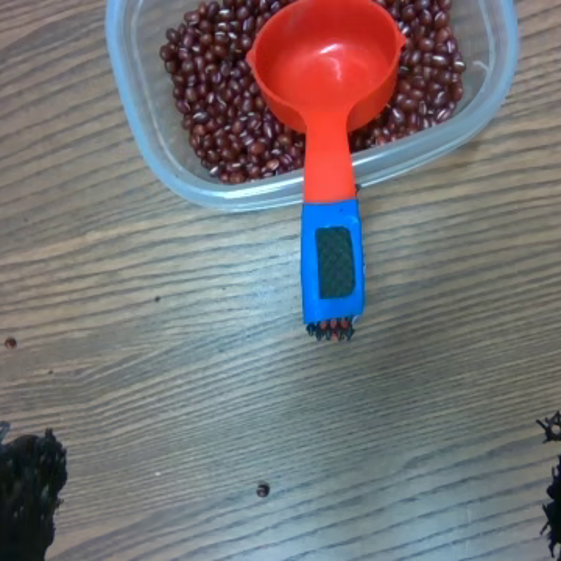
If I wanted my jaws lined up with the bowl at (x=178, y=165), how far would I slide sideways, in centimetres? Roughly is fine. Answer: left: 6 cm
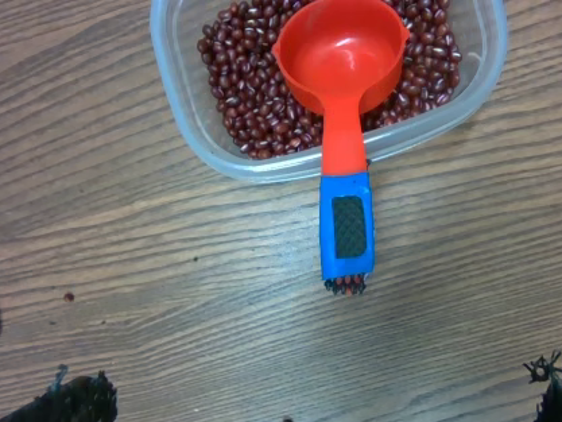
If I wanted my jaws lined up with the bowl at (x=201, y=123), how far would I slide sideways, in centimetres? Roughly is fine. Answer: left: 6 cm
